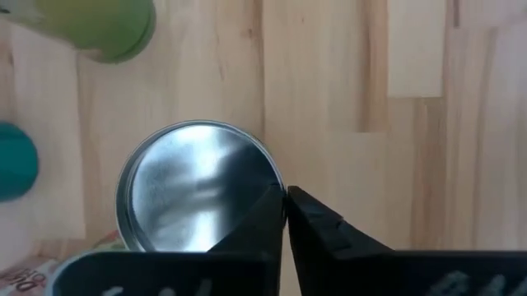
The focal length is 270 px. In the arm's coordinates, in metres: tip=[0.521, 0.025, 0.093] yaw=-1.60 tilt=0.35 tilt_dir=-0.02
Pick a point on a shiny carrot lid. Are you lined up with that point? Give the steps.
Shiny carrot lid: pixel (193, 189)
Going straight down, the gripper lands at: (276, 173)
Offset right in the image ≈ -0.038 m
Offset up in the image ≈ 0.003 m
Image right, in the arm's axes = (cos(yaw), sin(yaw)) = (cos(-1.60), sin(-1.60)) = (-0.029, -1.000)
Image up, in the arm's axes = (-sin(yaw), cos(yaw)) = (1.000, -0.029)
Move = offset right × image right + offset up × image up = -0.038 × (-0.029, -1.000) + 0.003 × (1.000, -0.029) = (0.004, 0.038) m
Target = tip + move = (0.521, 0.025) + (0.004, 0.038) = (0.525, 0.063) m
Length of the move = √(0.004² + 0.038²) = 0.038 m
Lined up (within 0.02 m)? 0.038 ≥ 0.02, so no
